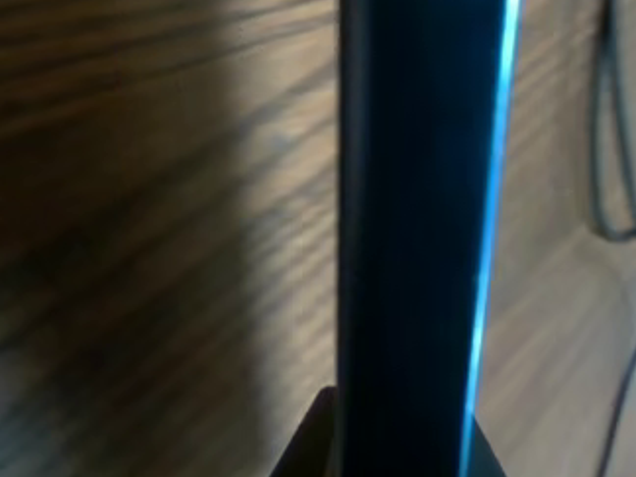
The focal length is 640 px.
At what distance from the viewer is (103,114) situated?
106mm

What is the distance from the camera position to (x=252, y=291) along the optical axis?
0.464 feet

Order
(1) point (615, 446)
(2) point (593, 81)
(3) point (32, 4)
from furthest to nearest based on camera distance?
(1) point (615, 446)
(2) point (593, 81)
(3) point (32, 4)

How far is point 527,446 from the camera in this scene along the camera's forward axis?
0.296m

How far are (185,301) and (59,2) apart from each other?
5.9 cm

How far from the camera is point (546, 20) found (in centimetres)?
20.9

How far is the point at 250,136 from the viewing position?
0.129m

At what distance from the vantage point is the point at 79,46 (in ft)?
0.330

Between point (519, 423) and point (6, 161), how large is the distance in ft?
0.811

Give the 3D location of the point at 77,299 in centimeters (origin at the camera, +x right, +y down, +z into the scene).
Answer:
(-4.0, 1.0, 11.2)

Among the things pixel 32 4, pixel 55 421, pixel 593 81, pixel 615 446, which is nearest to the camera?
pixel 32 4

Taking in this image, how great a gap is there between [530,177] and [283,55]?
131 millimetres

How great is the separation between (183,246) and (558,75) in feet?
0.539

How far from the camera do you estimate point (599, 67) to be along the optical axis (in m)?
0.249

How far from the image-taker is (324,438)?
0.078 meters

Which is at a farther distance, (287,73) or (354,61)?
(287,73)

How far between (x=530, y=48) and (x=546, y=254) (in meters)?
0.090

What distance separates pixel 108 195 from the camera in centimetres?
11.1

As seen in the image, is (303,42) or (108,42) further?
(303,42)

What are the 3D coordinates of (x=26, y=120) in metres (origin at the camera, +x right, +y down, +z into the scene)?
(-0.044, -0.018, 0.098)

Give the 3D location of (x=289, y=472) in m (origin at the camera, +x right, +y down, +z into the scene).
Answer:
(-0.003, 0.026, 0.074)
